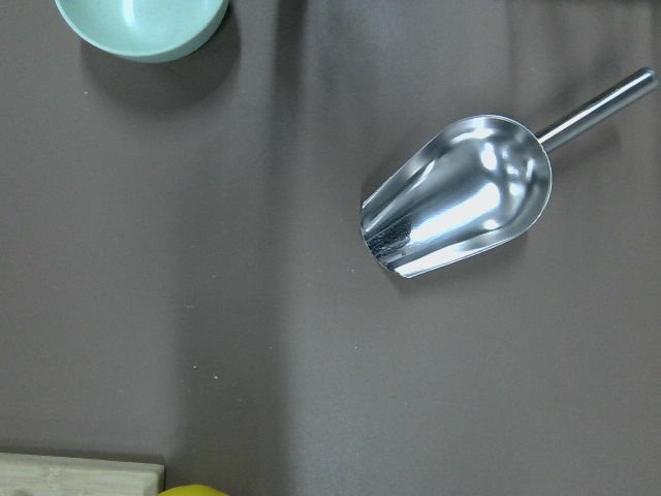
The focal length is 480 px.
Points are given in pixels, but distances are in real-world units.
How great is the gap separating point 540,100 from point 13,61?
0.444m

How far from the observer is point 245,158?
397 millimetres

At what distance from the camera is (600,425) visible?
0.385m

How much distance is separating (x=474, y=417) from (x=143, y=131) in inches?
14.20

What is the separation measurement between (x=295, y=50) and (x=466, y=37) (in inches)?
5.60

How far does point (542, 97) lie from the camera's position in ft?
1.295

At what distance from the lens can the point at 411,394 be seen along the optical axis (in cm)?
38.8

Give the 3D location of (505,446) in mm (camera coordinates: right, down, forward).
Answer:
(140, 162, 386)

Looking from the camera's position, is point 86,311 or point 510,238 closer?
point 510,238

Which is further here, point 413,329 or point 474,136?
point 413,329

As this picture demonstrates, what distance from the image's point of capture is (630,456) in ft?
1.260

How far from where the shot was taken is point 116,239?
0.397m

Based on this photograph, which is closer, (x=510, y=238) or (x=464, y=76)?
(x=510, y=238)

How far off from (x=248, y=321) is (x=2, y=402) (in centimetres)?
21.5

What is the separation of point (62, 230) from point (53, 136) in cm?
8.0

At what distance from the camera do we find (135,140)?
399 millimetres

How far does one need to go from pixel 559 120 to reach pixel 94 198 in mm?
378

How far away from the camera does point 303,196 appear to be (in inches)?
15.57

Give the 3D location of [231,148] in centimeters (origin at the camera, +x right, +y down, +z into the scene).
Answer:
(-8.3, -8.2, 39.8)

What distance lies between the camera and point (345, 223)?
0.394 metres

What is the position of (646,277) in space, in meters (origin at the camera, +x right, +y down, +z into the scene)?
(0.256, 0.025, 0.389)
